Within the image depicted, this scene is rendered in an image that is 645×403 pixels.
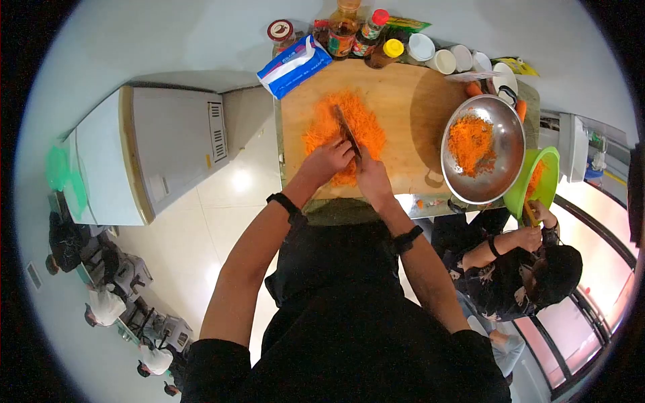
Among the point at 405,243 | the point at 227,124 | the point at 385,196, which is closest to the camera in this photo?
the point at 405,243

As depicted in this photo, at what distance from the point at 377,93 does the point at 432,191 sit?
378mm

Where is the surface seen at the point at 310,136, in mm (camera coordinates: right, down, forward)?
(-49, -160, 536)

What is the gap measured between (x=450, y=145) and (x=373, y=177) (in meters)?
0.346

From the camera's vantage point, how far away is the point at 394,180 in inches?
25.02

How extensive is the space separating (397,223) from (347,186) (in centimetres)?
22.9

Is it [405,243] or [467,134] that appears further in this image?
[467,134]

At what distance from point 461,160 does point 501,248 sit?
1.269 ft

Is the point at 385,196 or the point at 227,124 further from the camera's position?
the point at 227,124

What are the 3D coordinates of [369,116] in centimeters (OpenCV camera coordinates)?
(11.1, -22.2, 53.6)

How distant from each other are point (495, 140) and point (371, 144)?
1.605 feet

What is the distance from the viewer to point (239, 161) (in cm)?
129.6

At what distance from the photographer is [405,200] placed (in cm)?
66.0

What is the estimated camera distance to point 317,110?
0.516 m

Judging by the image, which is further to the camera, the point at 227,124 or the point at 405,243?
the point at 227,124

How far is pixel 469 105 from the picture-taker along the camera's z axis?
1.670 feet

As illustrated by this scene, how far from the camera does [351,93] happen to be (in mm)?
505

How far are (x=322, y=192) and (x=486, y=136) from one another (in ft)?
2.017

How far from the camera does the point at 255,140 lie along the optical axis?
128.0 centimetres

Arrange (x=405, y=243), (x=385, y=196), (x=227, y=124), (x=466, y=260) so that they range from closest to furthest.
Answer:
(x=405, y=243) < (x=385, y=196) < (x=466, y=260) < (x=227, y=124)

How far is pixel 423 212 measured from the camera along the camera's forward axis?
2.232 feet

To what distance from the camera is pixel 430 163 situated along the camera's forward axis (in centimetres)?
61.5

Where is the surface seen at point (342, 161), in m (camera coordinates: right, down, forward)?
(0.030, -0.080, 0.468)
